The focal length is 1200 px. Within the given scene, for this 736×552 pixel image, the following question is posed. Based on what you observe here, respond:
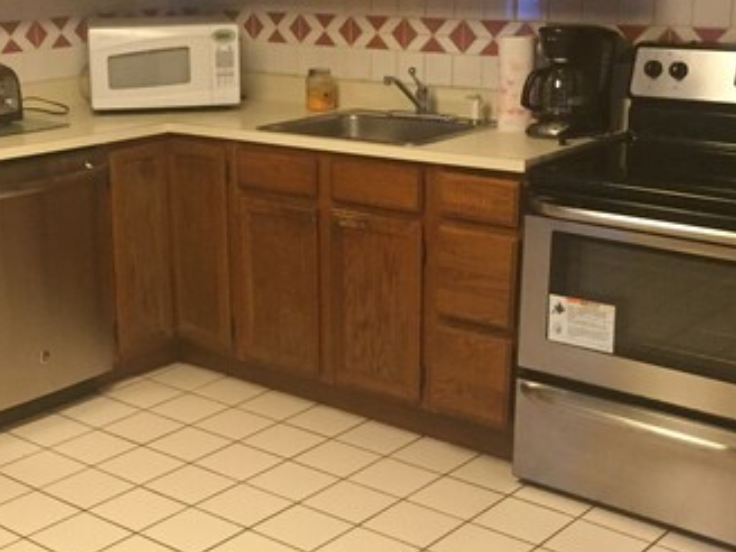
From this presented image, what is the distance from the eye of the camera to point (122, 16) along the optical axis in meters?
4.61

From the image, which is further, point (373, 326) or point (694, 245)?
point (373, 326)

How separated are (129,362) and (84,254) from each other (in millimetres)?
517

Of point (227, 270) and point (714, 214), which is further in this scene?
point (227, 270)

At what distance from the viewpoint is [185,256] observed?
13.9ft

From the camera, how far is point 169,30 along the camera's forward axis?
4202 mm

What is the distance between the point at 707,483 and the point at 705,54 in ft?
3.95

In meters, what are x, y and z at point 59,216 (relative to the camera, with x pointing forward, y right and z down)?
(3.77, -0.99, -0.19)

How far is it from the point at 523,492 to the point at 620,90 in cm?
124

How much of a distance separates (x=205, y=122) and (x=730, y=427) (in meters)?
2.00

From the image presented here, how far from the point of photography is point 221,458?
3624 millimetres

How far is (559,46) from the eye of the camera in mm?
3691

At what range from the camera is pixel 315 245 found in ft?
12.7

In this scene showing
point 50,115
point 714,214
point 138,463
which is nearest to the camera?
point 714,214

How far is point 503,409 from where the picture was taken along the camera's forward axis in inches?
140

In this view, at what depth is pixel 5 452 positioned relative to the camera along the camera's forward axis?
3650 mm

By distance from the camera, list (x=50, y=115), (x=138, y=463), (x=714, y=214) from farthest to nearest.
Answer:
(x=50, y=115)
(x=138, y=463)
(x=714, y=214)

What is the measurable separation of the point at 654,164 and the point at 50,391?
2010mm

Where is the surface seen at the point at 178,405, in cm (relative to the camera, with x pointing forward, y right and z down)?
(404, -64, 44)

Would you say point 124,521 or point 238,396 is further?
point 238,396

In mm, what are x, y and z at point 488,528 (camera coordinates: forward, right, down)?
(3247, 313, 669)

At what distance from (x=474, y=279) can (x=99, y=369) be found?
4.46 feet

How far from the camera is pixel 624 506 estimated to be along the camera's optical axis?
130 inches
